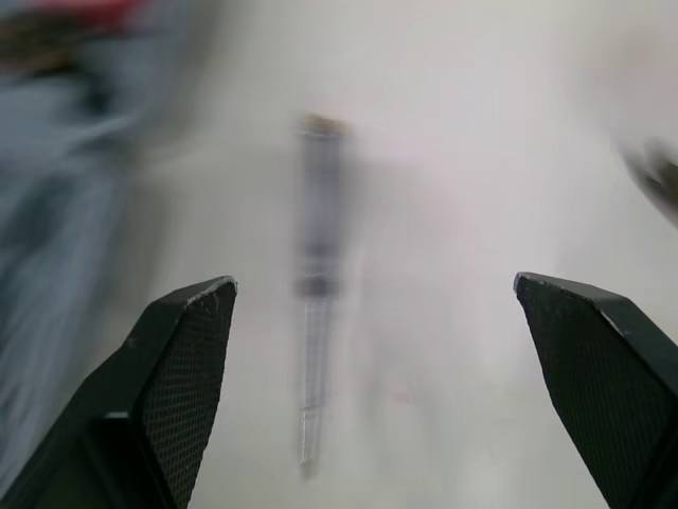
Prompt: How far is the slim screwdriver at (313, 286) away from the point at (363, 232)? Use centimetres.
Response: 2.8

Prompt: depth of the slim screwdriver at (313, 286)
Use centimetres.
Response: 15.5

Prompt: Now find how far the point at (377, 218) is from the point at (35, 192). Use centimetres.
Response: 12.7

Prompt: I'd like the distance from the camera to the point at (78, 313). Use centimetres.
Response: 14.0

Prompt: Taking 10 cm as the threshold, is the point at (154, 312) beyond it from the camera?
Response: no

